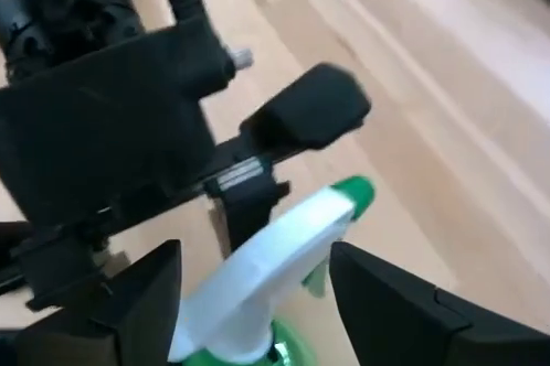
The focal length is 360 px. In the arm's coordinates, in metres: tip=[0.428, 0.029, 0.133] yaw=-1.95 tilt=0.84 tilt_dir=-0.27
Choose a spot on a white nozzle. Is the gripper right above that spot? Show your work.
White nozzle: pixel (256, 276)
Going straight down, the gripper lands at: (261, 257)
Gap right in the image ≈ -0.001 m
Gap up in the image ≈ -0.007 m
Image right, in the arm's axes = (cos(yaw), sin(yaw)) = (cos(-1.95), sin(-1.95)) = (-0.370, -0.929)
Image up, in the arm's axes = (-sin(yaw), cos(yaw)) = (0.929, -0.370)
Move = gap right × image right + gap up × image up = -0.001 × (-0.370, -0.929) + (-0.007) × (0.929, -0.370) = (-0.006, 0.004) m
Target = tip + move = (0.428, 0.029) + (-0.006, 0.004) = (0.422, 0.033) m
Distance to move = √((-0.006)² + 0.004²) = 0.007 m
Lined up (within 0.02 m)? 0.007 < 0.02, so yes
